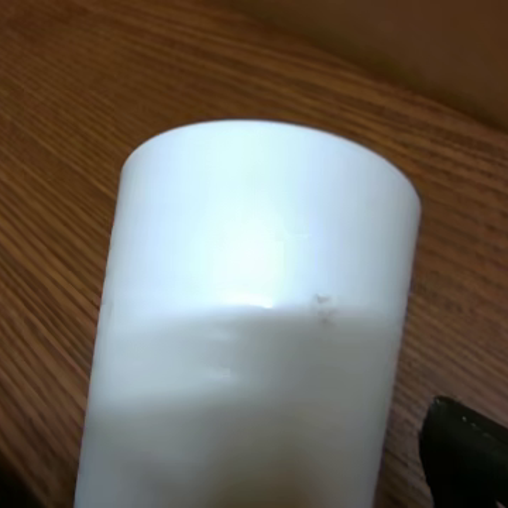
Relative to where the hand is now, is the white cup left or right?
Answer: Relative to the end effector, the white cup falls on the right.
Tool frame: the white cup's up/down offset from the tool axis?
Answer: The up/down move of the end effector in its own frame that lines it up with the white cup is 4.2 centimetres up.
